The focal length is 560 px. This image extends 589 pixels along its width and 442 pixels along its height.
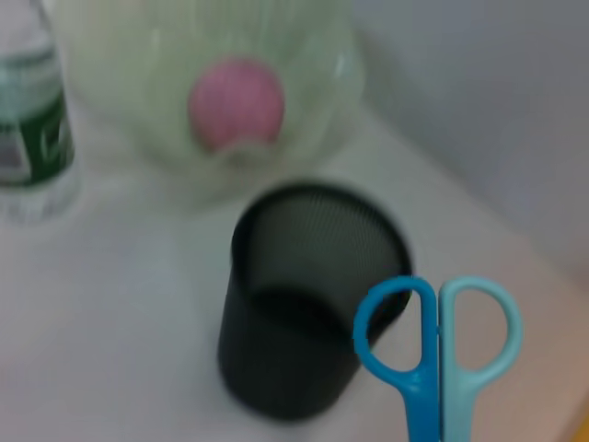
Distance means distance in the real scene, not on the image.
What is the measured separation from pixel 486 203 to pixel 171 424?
280mm

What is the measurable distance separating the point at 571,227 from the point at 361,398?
0.194m

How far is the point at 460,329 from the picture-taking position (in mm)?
362

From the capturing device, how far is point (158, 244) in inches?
14.00

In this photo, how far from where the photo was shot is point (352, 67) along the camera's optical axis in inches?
16.36

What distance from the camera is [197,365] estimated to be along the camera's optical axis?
1.033 feet

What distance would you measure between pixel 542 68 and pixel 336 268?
18.5 cm

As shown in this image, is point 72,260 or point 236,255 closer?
point 236,255

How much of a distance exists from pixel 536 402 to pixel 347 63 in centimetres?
26.5

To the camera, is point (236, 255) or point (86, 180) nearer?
point (236, 255)

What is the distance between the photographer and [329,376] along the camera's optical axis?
0.847 feet

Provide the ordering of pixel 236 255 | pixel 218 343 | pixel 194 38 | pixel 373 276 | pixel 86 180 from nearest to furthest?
pixel 236 255 → pixel 373 276 → pixel 218 343 → pixel 86 180 → pixel 194 38

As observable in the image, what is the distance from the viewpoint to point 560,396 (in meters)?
0.347

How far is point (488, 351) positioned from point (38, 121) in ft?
0.971

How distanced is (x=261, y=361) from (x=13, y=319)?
151 mm

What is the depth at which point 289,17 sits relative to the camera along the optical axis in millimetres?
461

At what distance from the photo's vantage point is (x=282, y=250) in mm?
295

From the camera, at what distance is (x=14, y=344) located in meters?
0.302

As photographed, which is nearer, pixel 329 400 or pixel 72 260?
pixel 329 400

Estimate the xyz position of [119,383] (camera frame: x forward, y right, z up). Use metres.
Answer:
(0.301, -0.097, -0.086)

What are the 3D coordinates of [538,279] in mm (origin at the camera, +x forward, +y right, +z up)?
(399, 169, -40)

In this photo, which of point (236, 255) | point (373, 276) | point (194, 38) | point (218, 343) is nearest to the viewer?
point (236, 255)

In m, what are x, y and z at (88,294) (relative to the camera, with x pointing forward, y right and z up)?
(0.328, -0.124, -0.042)
